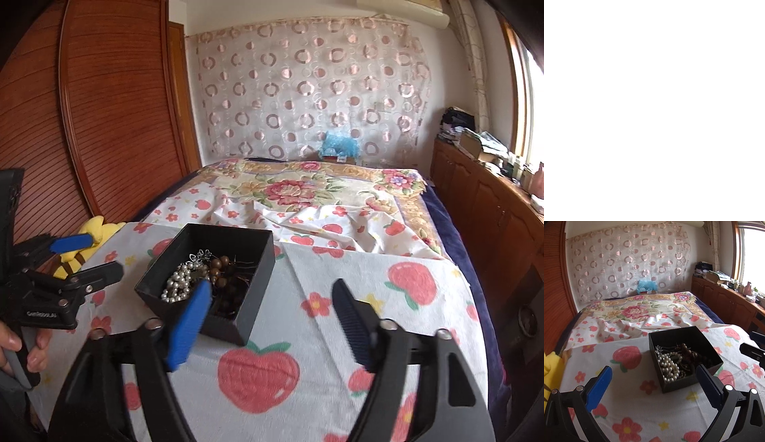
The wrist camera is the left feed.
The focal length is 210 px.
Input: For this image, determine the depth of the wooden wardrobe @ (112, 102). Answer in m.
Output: Roughly 0.638 m.
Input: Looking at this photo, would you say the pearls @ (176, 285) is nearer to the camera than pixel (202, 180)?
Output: yes
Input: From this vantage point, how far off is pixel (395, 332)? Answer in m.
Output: Pixel (395, 332) sits about 0.060 m away.
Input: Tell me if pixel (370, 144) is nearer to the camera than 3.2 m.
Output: yes
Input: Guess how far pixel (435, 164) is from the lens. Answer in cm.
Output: It's about 151.0 cm away.
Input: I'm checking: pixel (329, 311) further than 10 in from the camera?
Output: no
